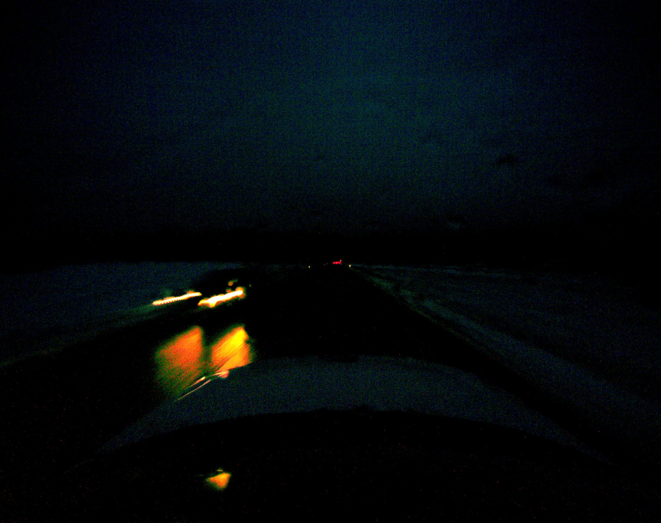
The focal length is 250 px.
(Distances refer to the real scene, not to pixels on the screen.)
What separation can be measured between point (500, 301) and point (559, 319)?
4.03 metres

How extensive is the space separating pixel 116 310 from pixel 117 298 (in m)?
2.09

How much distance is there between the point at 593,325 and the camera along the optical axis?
8.79m

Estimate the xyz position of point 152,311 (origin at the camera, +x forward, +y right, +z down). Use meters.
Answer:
(9.99, -7.38, 2.04)

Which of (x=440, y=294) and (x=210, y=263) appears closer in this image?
(x=210, y=263)

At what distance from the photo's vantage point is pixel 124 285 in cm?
1519

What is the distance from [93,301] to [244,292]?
23.4 feet

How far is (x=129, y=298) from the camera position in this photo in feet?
37.5

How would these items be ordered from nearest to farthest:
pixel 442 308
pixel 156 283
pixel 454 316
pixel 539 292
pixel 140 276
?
pixel 454 316, pixel 442 308, pixel 156 283, pixel 539 292, pixel 140 276

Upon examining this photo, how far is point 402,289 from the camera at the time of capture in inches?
565

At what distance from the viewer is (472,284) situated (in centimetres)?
2605

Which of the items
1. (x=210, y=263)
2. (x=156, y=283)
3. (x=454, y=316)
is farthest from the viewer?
(x=156, y=283)

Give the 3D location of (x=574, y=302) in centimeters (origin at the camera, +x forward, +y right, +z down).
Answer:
(1567, 1519, 267)

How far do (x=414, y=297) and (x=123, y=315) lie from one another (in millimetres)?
11640

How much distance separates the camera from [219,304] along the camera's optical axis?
7.93m

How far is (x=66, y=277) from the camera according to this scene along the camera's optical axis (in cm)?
2021

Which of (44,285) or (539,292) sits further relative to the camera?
(539,292)

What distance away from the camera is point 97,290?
1253 cm

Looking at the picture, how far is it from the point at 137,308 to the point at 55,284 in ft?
34.6

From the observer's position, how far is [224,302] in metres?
7.96

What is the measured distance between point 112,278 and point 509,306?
28489 mm

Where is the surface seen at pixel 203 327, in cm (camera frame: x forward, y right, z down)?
(776, -414, 207)

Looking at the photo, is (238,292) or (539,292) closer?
(238,292)
